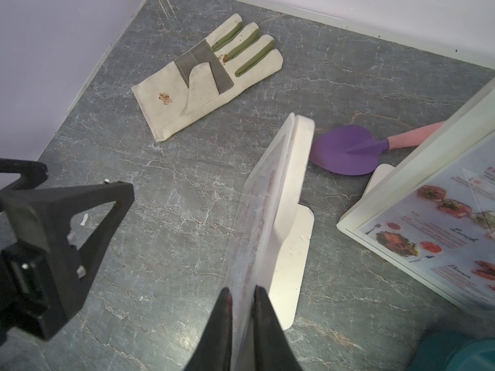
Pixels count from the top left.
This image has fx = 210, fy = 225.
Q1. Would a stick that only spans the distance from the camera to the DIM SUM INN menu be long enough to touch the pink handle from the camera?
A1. no

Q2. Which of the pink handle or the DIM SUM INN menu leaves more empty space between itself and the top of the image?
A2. the DIM SUM INN menu

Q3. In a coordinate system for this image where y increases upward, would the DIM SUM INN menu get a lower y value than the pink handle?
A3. yes

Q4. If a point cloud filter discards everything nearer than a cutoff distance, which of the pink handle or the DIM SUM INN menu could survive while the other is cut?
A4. the pink handle

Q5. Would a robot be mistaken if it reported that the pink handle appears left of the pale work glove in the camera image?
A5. yes

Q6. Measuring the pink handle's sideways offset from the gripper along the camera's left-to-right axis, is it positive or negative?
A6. positive

